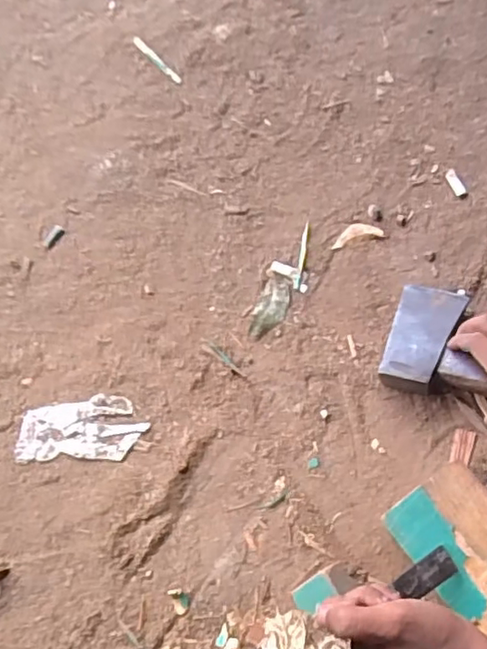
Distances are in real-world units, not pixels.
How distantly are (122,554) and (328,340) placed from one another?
0.958 ft

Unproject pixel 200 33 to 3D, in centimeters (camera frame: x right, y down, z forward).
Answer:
(-3.6, -32.8, 78.9)

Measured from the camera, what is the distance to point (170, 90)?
2.541ft

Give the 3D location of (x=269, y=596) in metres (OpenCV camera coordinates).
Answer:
(0.025, 0.259, 0.546)

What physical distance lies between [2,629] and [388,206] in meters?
0.575

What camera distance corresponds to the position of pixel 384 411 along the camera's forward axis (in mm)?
581

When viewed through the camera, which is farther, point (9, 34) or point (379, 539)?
point (9, 34)

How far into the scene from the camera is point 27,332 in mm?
704

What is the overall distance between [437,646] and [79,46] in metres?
0.761

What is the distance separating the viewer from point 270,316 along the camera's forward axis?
648mm

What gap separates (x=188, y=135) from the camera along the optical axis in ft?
2.458

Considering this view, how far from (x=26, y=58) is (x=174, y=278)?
0.336 metres

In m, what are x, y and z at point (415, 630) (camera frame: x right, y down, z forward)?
(0.103, 0.186, 0.330)

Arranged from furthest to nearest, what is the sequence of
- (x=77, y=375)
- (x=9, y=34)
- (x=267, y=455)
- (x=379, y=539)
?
(x=9, y=34)
(x=77, y=375)
(x=267, y=455)
(x=379, y=539)

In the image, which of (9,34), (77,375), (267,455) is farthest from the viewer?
(9,34)

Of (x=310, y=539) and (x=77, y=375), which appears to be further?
(x=77, y=375)

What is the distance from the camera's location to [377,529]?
1.775 feet

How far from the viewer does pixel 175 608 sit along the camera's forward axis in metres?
0.561

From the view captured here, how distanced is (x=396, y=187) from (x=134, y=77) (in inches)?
13.10

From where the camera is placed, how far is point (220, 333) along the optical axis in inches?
25.87

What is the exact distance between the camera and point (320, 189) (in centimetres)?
68.8

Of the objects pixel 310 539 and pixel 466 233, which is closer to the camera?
pixel 310 539

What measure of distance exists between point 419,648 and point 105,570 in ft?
1.164
